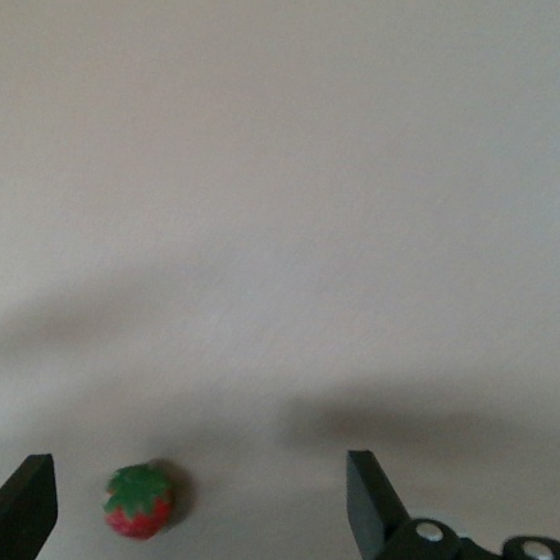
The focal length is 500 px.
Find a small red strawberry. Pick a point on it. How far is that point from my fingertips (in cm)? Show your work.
Where the fingertips would meet: pixel (202, 461), depth: about 16.4 cm
Small red strawberry: pixel (139, 502), depth: about 23.0 cm
Ahead = object depth - fingertip depth = 23.0 - 16.4 = 6.6 cm
Right of the fingertips: about -3.4 cm
Down from the fingertips: about 4.4 cm
Distance = sqrt(ahead^2 + right^2 + down^2) = sqrt(6.6^2 + (-3.4)^2 + 4.4^2) = 8.6 cm
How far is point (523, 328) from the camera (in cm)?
17.3
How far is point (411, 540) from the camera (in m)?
0.102
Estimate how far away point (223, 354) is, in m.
0.228
